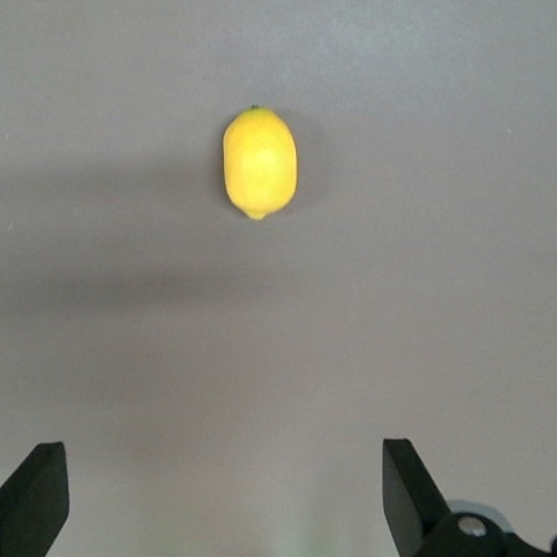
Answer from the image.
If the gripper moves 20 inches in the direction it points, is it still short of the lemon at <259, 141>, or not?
no
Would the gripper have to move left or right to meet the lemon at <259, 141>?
I'm going with right.
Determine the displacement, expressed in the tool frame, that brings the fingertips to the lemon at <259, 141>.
It's 0.5 inches right, 4.6 inches up and 10.6 inches forward.
